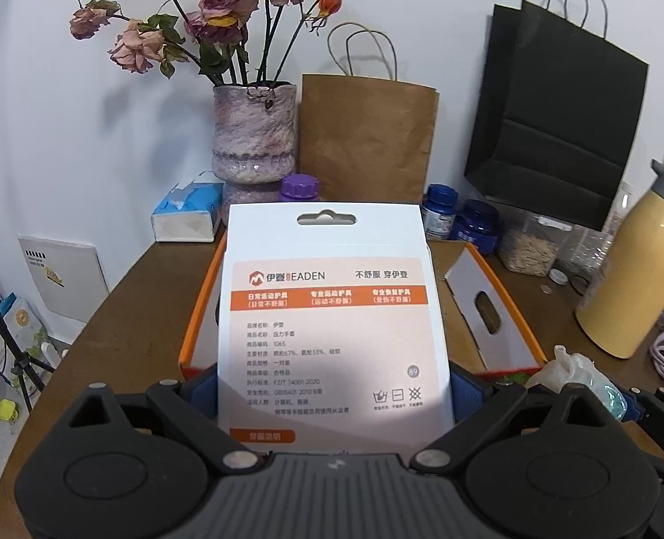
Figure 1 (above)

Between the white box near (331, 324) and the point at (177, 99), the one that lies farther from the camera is the point at (177, 99).
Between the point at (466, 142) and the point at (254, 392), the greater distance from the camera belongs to the point at (466, 142).
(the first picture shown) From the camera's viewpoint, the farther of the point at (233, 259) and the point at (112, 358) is the point at (112, 358).
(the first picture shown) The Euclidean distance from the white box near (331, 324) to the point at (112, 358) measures 30.7cm.
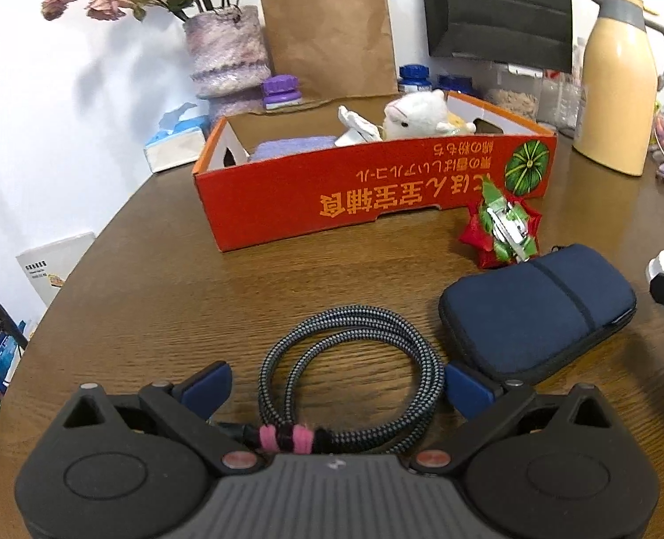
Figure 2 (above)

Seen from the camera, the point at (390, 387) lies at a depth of 15.4cm.
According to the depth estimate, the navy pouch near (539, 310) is 14.4cm from the camera.
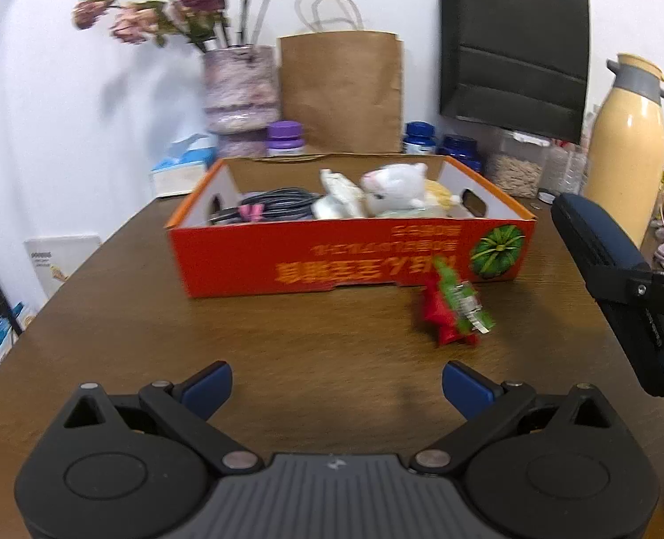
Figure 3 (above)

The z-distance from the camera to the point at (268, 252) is 25.7cm.
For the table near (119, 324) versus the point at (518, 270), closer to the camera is the table near (119, 324).
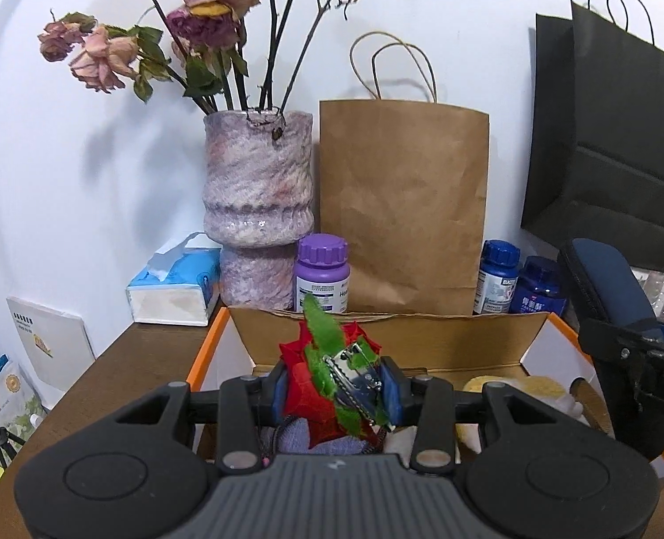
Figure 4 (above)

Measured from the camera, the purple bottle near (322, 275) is 35.2cm away.
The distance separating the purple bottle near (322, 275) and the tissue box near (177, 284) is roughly 16.6cm.
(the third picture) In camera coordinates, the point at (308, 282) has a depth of 27.9cm.
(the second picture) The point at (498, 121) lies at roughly 33.0cm from the camera.
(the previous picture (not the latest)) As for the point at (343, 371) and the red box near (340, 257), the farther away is the red box near (340, 257).
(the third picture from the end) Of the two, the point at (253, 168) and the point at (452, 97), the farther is the point at (452, 97).
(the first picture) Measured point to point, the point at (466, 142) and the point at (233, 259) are 52.1cm apart.
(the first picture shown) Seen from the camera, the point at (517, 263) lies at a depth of 51.8cm.
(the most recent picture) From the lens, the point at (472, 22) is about 32.3cm away.
